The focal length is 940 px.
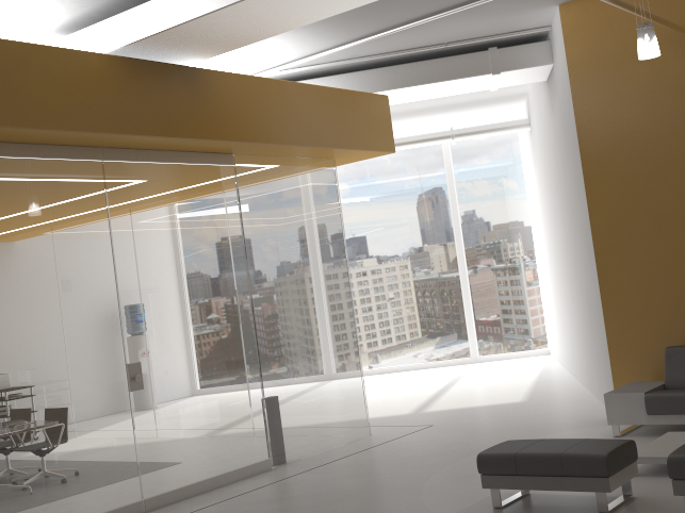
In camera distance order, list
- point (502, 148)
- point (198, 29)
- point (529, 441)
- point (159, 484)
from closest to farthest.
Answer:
point (529, 441) → point (198, 29) → point (159, 484) → point (502, 148)

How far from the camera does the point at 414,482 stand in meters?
8.20

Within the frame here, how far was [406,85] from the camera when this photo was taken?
11.7 metres

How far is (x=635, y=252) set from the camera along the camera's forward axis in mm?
9932

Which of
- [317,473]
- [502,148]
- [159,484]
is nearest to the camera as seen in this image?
[159,484]

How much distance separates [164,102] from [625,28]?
191 inches

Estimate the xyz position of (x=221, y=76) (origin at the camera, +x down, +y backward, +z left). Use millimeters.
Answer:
(-1746, -9088, 1175)

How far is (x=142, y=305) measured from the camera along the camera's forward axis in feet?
28.3

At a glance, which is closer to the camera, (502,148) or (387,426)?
(387,426)

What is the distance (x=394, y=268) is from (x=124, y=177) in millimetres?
10430

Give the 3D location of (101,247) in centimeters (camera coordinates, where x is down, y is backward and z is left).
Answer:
(-8, -833, 214)

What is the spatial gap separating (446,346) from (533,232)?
2750mm

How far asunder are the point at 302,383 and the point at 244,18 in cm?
420

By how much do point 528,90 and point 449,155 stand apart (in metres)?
3.52

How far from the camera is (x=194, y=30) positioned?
25.7 ft

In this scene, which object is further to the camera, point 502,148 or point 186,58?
point 502,148

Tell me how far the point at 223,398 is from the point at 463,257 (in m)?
9.83

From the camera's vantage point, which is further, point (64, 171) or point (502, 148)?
point (502, 148)

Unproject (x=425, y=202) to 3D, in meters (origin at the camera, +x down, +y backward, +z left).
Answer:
(-1.05, -18.51, -1.62)

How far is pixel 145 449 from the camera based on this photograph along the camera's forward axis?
844 cm

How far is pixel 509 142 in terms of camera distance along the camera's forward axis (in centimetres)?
1832

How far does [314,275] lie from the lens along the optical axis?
419 inches

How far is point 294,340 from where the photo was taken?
1022cm
